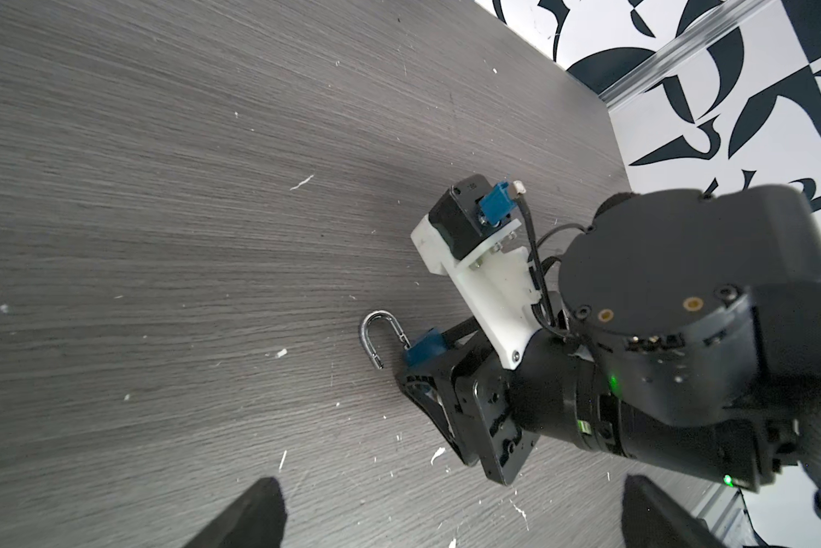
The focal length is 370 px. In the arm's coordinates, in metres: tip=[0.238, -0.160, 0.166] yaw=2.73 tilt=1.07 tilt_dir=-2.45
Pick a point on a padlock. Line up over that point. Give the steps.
Padlock: pixel (425, 344)
Spot straight below the gripper: (267, 489)
Error right in the image: about 0.092 m
Error up in the image: about 0.090 m
Image right, in the arm's axes = (cos(yaw), sin(yaw)) = (cos(2.73), sin(2.73)) = (-0.916, 0.400)
Image up, in the arm's axes = (-sin(yaw), cos(yaw)) = (-0.400, -0.916)
Move = error right * image right + error up * image up = 0.092 * (-0.916, 0.400) + 0.090 * (-0.400, -0.916) = (-0.120, -0.046) m
Target = tip + move = (0.238, -0.160) + (-0.120, -0.046) = (0.118, -0.206) m
Distance to move = sqrt((-0.120)^2 + (-0.046)^2) = 0.129 m
Lined up before the move (within 0.02 m)? 0.129 >= 0.02, so no
